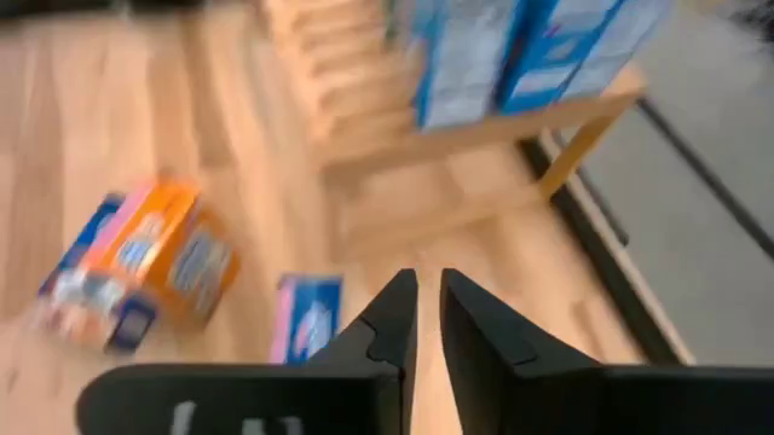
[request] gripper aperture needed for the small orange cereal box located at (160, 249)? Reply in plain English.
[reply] Side to side, the width of the small orange cereal box located at (160, 249) is about 6.9 centimetres.
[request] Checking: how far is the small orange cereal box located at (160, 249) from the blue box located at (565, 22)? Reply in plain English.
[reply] Taking depth into account, the small orange cereal box located at (160, 249) and the blue box located at (565, 22) are 27.0 centimetres apart.
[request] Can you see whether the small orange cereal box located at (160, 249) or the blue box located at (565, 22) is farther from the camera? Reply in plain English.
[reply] Ranking the small orange cereal box located at (160, 249) and the blue box located at (565, 22) by depth, the farther comes out as the small orange cereal box.
